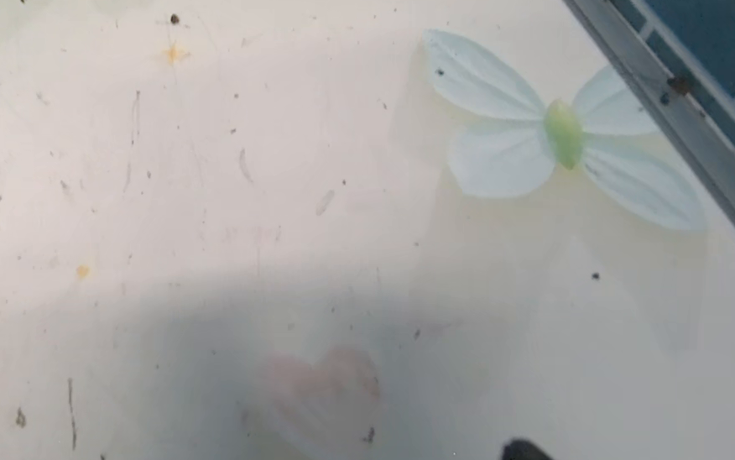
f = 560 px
(1) depth from camera for the point at (238, 308)
[cm] Answer in JSON.
Solution: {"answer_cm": 18}
(2) How far is the point at (312, 95) to the faint printed heart at (325, 410)? [cm] Answer in JSON.
Solution: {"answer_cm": 12}
(3) How much distance separates the camera from the faint printed heart at (325, 410)? [cm] Answer in JSON.
Solution: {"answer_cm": 18}
(4) What's the camera's distance to the point at (729, 289)? [cm] Answer in JSON.
Solution: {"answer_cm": 23}
(5) what is distance of the point at (471, 15) to the camera
[cm] Answer in JSON.
Solution: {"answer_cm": 27}
(6) Tell me the distance from the viewpoint to the point at (214, 39). [cm] Answer in JSON.
Solution: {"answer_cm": 24}
(7) What depth would a depth sensor at the camera report for the point at (237, 455)? [cm] Answer in JSON.
Solution: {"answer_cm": 16}
(8) What's the camera depth reading for the point at (312, 95)? [cm] Answer in JSON.
Solution: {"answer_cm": 23}
